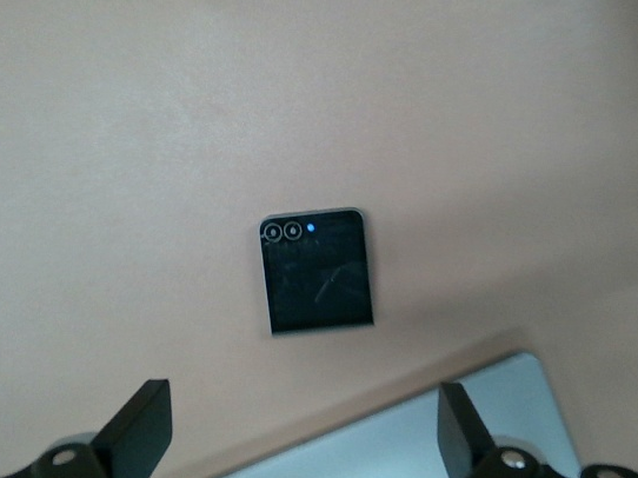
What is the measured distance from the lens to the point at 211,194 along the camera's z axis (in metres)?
0.32

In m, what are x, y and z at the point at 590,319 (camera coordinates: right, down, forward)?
(0.199, 0.059, 0.325)

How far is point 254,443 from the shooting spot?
344 mm

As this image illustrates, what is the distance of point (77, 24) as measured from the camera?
30.8 centimetres

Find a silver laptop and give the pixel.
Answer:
[430,445]

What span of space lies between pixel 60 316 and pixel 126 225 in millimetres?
83

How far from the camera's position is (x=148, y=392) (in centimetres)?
14.0

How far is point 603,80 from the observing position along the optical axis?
30.2 centimetres

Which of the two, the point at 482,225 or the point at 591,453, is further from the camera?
the point at 591,453

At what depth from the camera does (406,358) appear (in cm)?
33.2

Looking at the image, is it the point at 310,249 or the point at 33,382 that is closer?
the point at 310,249

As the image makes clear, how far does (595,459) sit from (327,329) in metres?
0.23

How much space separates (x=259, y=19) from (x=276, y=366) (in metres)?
0.24

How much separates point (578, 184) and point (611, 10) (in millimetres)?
120

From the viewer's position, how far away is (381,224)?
32.0cm

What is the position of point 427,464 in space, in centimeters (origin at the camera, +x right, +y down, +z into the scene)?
(8.0, 16.6, 33.5)

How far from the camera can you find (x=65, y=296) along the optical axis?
333 millimetres
